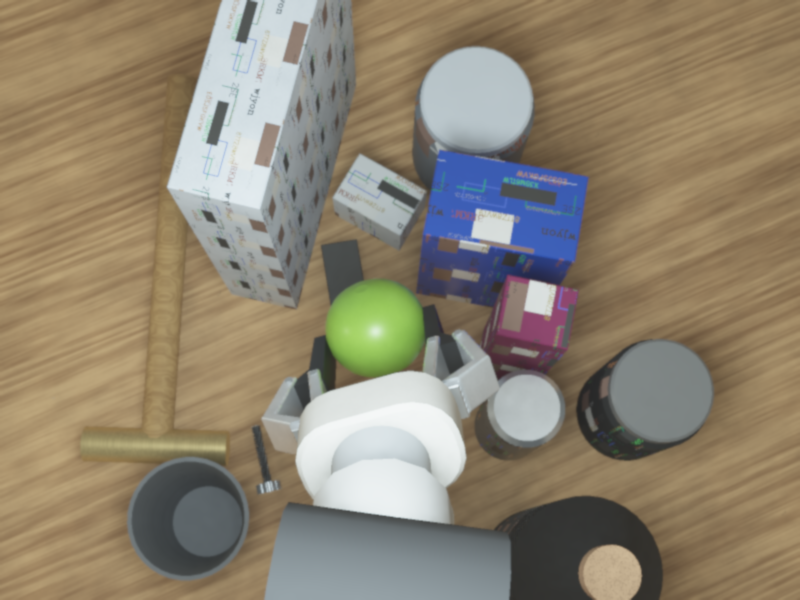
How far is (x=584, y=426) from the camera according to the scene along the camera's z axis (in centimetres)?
92.6

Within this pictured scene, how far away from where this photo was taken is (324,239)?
982mm

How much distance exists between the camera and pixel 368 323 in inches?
27.28

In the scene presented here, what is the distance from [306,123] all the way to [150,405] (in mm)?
277

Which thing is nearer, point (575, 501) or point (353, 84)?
point (575, 501)

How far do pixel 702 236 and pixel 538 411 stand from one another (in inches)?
10.16

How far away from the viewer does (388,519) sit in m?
0.52

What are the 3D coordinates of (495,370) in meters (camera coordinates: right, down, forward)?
(0.071, 0.052, 0.897)

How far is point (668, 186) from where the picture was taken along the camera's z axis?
3.263 feet

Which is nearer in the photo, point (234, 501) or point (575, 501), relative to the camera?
point (575, 501)

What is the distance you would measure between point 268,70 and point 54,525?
16.94 inches

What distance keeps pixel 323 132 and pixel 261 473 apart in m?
0.27

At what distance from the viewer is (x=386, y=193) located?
3.078 feet

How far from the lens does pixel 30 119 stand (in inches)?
39.36

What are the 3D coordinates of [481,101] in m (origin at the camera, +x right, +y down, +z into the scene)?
(0.059, -0.143, 0.873)

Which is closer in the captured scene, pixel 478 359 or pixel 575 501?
pixel 478 359

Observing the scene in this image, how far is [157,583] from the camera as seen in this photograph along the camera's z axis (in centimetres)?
92.6
